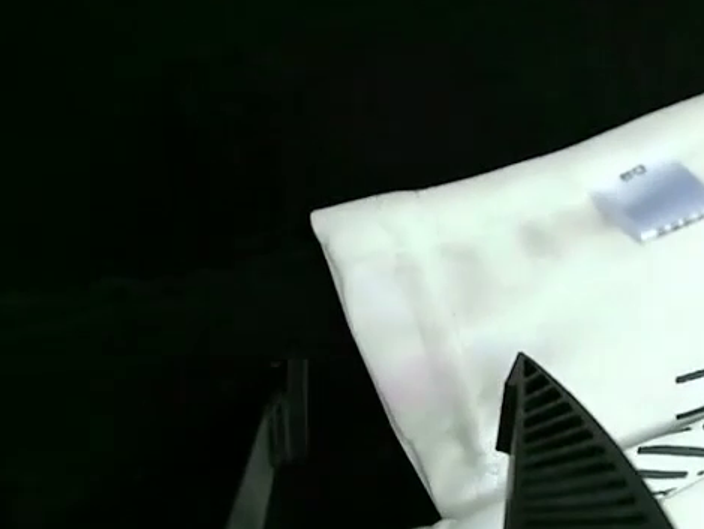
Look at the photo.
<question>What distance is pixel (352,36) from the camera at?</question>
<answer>153 mm</answer>
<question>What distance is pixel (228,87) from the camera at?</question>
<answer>152 mm</answer>
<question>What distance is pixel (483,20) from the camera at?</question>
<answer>155 mm</answer>
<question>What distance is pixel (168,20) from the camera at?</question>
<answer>147 mm</answer>
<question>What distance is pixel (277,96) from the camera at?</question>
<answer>154 mm</answer>
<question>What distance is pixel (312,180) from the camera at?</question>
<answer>159 mm</answer>
